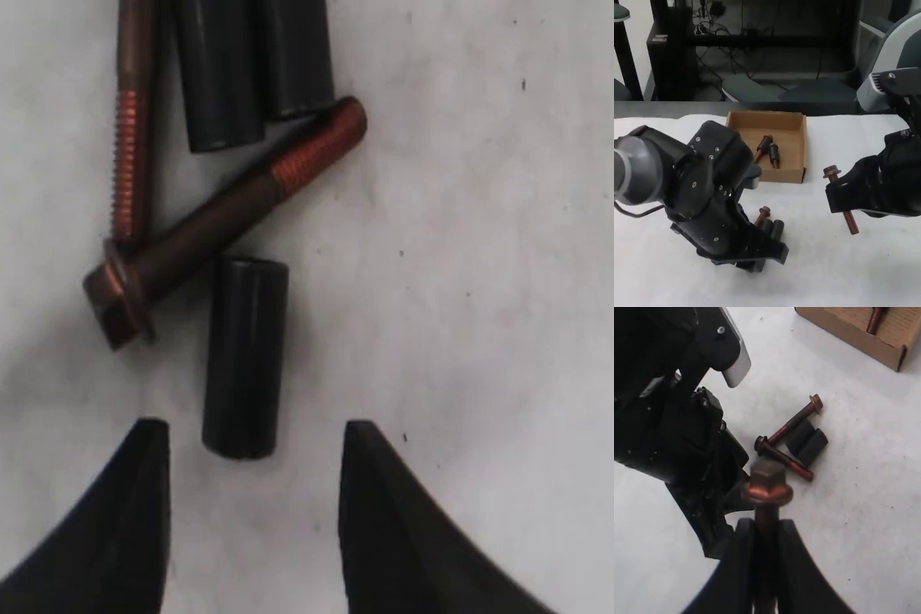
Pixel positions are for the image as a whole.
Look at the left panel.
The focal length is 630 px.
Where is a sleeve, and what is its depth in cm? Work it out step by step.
Pixel: (246, 352)
Opposite edges: (237, 459), (251, 258)
Apparent span = sqrt((251 - 237)^2 + (459 - 258)^2) = 201 px
True span ≈ 4.1 cm
Depth = focal length * true span / apparent span = 630 * 4.1 / 201 = 12.9 cm
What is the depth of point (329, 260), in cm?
14.0
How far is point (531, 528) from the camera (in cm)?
16.7
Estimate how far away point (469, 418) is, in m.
0.156
